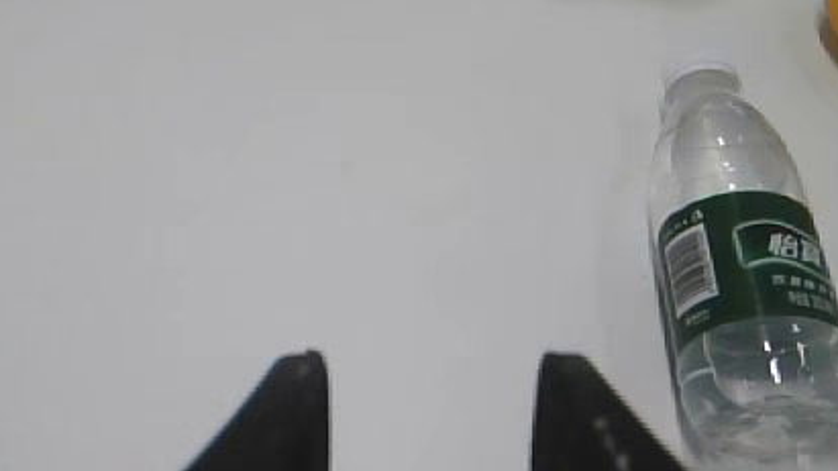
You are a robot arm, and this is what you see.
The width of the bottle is 58 millimeters.
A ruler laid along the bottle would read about 165 millimeters.
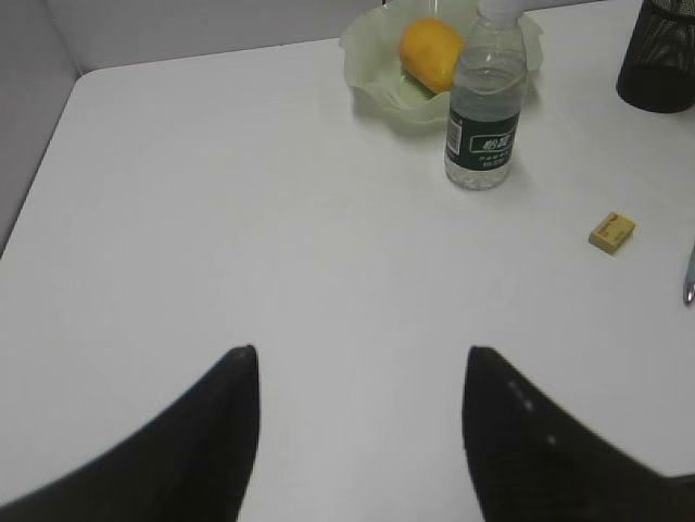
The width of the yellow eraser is 21 millimeters.
